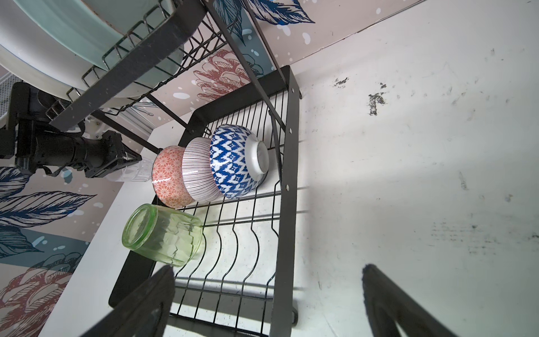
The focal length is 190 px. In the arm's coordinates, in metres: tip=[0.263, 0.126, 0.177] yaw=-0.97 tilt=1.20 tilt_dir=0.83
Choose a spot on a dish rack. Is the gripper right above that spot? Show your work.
Dish rack: pixel (287, 204)
Spot straight below the gripper: (344, 301)
Offset right in the image: about -0.033 m
Offset up in the image: about 0.094 m
Image right, in the arm's axes = (cos(yaw), sin(yaw)) = (cos(-0.97), sin(-0.97)) = (0.565, -0.825)
Image up, in the arm's axes = (-sin(yaw), cos(yaw)) = (0.825, 0.565)
Move = offset right * image right + offset up * image up = -0.033 * (0.565, -0.825) + 0.094 * (0.825, 0.565) = (0.059, 0.080) m
Target = tip + move = (0.263, 0.126) + (0.059, 0.080) = (0.322, 0.206) m
Length of the move = sqrt(0.059^2 + 0.080^2) = 0.099 m
Lined up (within 0.02 m)? 0.099 >= 0.02, so no
